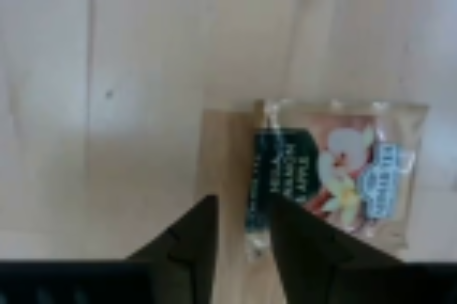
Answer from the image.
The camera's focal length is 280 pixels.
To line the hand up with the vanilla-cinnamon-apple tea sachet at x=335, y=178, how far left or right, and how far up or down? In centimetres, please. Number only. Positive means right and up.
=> (3.8, 0.8)
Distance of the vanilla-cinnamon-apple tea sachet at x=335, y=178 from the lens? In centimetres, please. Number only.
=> 11.8
